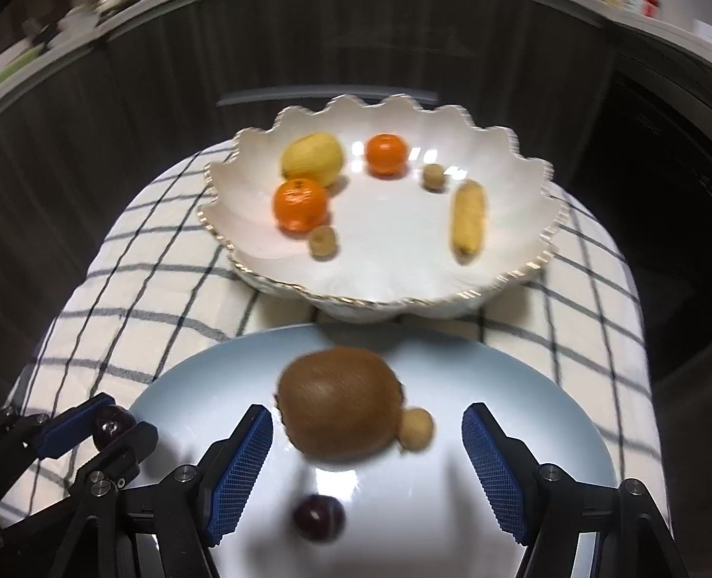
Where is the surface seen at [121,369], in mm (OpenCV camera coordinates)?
(-186, 57, 197)

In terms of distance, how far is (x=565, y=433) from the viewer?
150 millimetres

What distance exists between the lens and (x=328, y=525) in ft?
0.395

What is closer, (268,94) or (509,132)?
(509,132)

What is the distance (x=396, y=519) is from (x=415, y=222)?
22.9 centimetres

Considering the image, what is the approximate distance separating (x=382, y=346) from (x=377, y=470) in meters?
0.075

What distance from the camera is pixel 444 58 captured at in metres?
0.582

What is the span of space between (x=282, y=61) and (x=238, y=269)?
0.752m

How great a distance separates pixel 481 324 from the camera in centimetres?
22.0

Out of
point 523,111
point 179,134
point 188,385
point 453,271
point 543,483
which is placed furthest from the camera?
point 179,134

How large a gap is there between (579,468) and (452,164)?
29.7 cm

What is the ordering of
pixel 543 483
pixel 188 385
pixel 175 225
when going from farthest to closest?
pixel 175 225, pixel 188 385, pixel 543 483

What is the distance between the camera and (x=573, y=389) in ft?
0.604

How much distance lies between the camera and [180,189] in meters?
0.340

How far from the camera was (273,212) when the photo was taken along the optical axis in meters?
0.256

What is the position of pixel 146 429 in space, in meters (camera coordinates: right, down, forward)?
(-0.105, 0.065, 0.122)

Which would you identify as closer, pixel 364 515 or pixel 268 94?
pixel 364 515

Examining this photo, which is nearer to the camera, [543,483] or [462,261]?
[543,483]

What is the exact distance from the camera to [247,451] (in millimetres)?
87

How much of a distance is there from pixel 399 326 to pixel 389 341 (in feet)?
0.038

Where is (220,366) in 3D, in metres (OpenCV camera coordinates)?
(-0.085, 0.047, 0.182)

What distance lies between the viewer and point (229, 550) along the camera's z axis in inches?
4.91

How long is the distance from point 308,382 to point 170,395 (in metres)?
0.103
